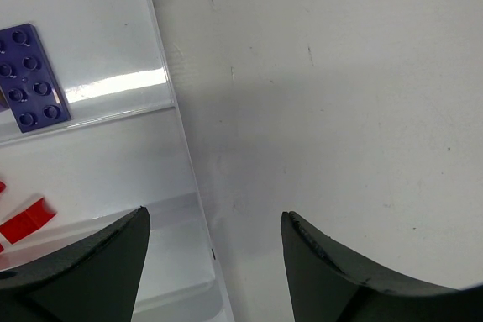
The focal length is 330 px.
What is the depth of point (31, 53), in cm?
21.1
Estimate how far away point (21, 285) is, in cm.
6.5
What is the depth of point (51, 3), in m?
0.213
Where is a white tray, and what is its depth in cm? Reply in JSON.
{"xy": [180, 150], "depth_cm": 25.0}
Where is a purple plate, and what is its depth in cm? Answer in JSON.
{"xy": [25, 76], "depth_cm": 21.1}
